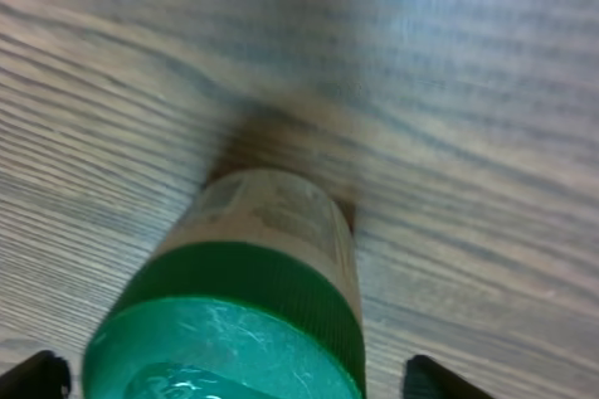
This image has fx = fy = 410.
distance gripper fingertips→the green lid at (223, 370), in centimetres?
Looks like 1.7 centimetres.
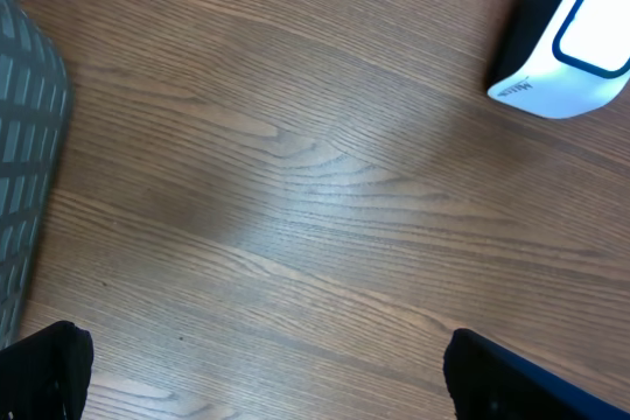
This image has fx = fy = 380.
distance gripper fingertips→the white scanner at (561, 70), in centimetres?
Looks like 36.2 centimetres.
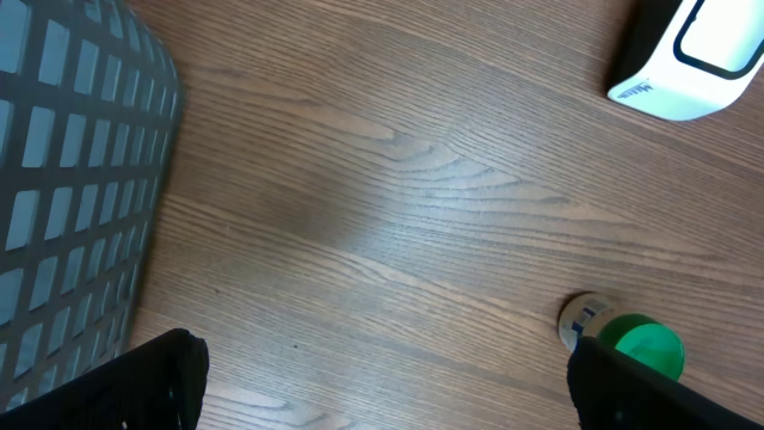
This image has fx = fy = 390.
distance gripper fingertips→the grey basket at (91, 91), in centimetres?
Looks like 19.7 centimetres.
